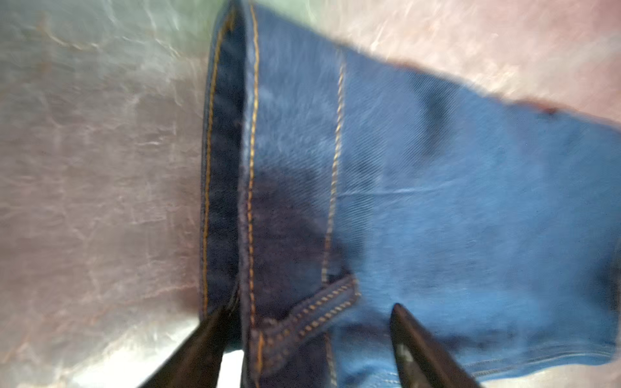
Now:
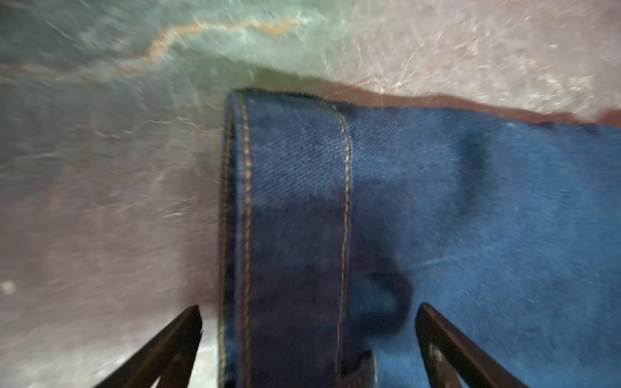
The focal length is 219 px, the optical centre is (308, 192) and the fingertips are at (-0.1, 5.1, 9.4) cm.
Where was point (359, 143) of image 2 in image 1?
[350, 70]
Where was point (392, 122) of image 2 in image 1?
[375, 64]
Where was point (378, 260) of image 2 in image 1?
[362, 181]
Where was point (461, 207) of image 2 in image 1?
[428, 147]
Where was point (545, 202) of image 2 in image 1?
[486, 157]
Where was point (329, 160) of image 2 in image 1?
[326, 75]
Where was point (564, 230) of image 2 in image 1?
[498, 182]
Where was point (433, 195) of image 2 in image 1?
[406, 133]
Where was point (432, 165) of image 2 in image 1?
[407, 107]
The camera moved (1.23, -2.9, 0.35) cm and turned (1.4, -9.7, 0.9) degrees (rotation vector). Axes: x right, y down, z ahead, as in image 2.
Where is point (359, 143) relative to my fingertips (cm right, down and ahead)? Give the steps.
Match in image 1: (350, 70)
Lens distortion: small
Corrected for the turn = (350, 70) rotated by (-1.4, 9.7, -0.9) degrees = (387, 70)
Shift in y = 70 - 143 = -73 px
Pixels from centre = 70 - 192 = -122 px
Depth = (focal length * move down - pixels from centre * move ahead) / shift = (219 * (-2.9) - (-122) * 0.35) / (-73) = (-635.1 - (-42.7)) / (-73) = -592.4 / (-73) = 8.1 cm
Right of the camera = (x - centre x) * depth / focal length = (359 - 308) * 8.1 / 219 = 1.9 cm
Down from the camera = (y - centre y) * depth / focal length = (143 - 192) * 8.1 / 219 = -1.8 cm
Offset = (right, down, depth) - fingertips = (1.9, -1.8, 8.1) - (-0.1, 5.1, 9.4) = (2.0, -6.9, -1.3) cm
Between the fingers? no
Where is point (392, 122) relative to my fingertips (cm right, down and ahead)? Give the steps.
Match in image 1: (375, 64)
Lens distortion: small
Corrected for the turn = (375, 64) rotated by (-1.4, 9.7, -0.9) degrees = (415, 61)
Shift in y = 61 - 122 = -61 px
Pixels from centre = 61 - 192 = -131 px
Depth = (focal length * move down - pixels from centre * move ahead) / shift = (219 * (-2.9) - (-131) * 0.35) / (-61) = (-635.1 - (-45.85)) / (-61) = -589.25 / (-61) = 9.7 cm
Right of the camera: about 3.7 cm
Down from the camera: about -2.9 cm
Offset = (right, down, depth) - fingertips = (3.7, -2.9, 9.7) - (-0.1, 5.1, 9.4) = (3.8, -8.0, 0.3) cm
Between the fingers? no
